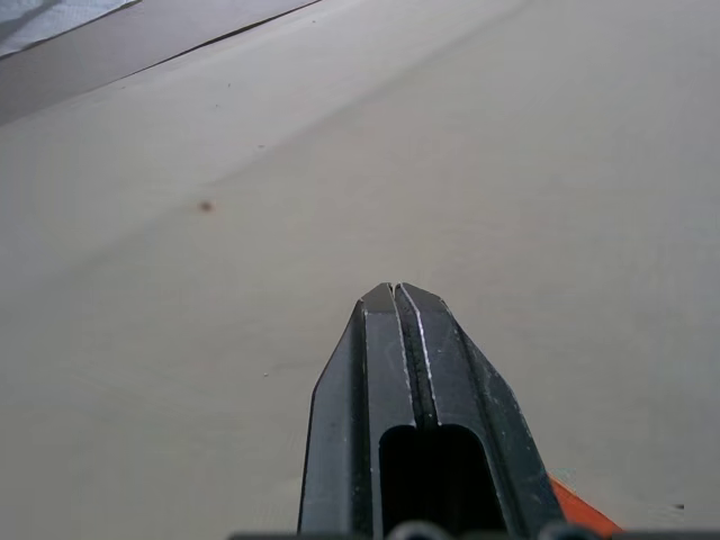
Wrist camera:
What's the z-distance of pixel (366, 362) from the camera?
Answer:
About 6.2 cm.
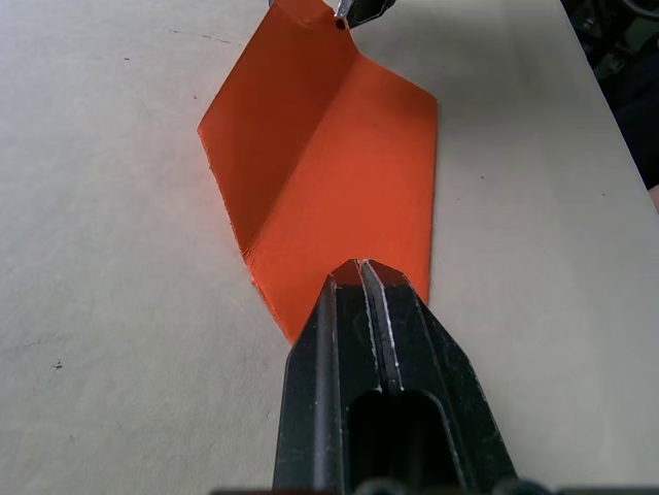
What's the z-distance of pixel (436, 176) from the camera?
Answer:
About 14.0 cm.
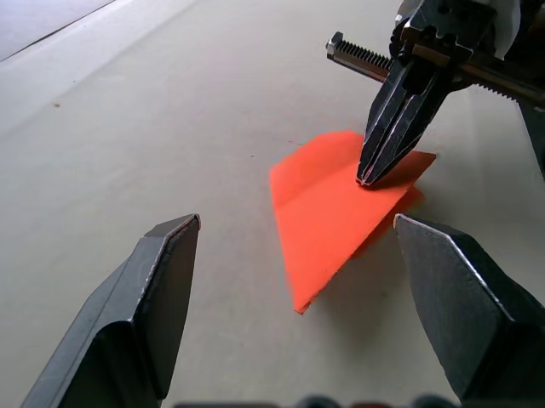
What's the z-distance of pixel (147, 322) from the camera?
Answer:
About 6.2 cm.
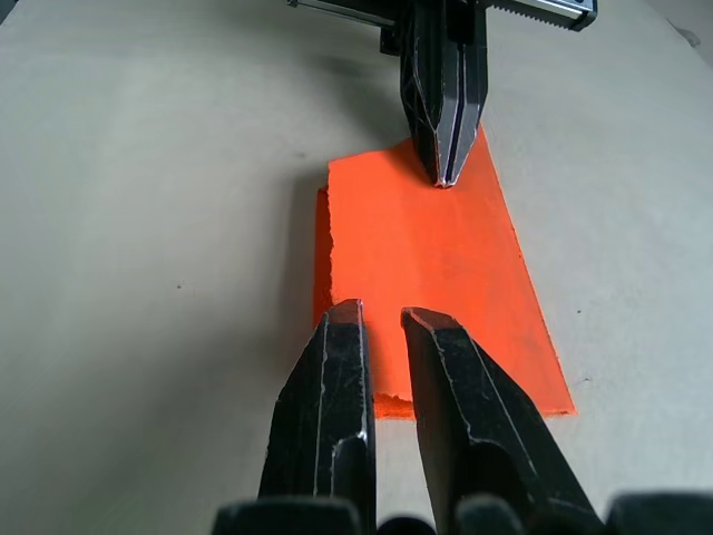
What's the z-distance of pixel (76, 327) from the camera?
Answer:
About 11.3 cm.
